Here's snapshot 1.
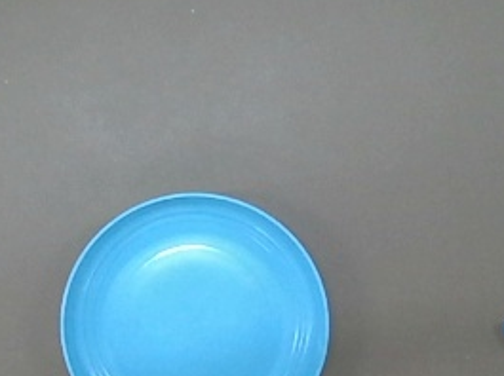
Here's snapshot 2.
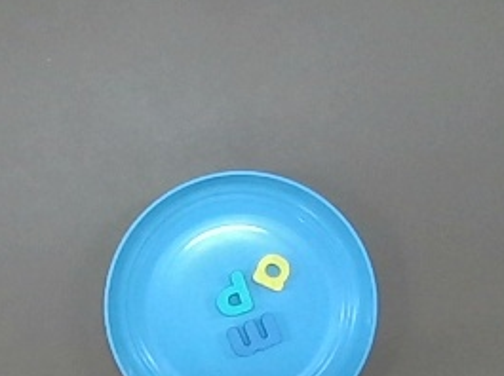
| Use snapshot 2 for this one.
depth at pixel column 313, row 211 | 54.5 cm |
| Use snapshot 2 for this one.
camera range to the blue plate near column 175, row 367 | 53.5 cm |
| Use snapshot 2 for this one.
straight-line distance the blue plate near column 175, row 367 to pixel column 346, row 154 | 20.4 cm |
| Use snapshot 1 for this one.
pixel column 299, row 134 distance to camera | 57.1 cm |
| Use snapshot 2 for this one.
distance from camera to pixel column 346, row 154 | 57.0 cm |
